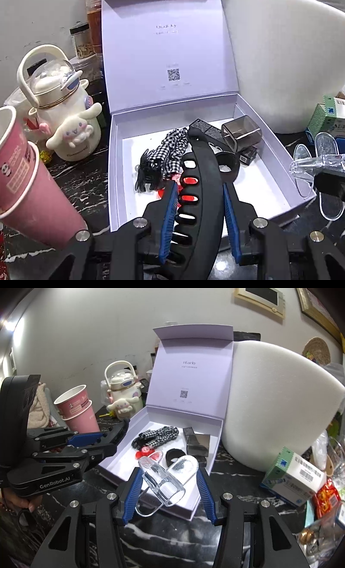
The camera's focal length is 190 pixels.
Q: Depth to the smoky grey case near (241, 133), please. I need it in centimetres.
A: Approx. 24.7 centimeters.
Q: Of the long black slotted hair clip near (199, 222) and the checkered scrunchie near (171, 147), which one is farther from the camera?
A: The checkered scrunchie.
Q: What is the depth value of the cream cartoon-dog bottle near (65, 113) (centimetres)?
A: Approx. 23.8 centimeters.
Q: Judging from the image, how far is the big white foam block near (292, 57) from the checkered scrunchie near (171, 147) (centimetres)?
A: Approx. 23.3 centimeters.
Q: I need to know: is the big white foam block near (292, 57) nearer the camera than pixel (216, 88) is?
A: Yes.
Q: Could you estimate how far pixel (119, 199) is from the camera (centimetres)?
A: Approx. 22.7 centimeters.
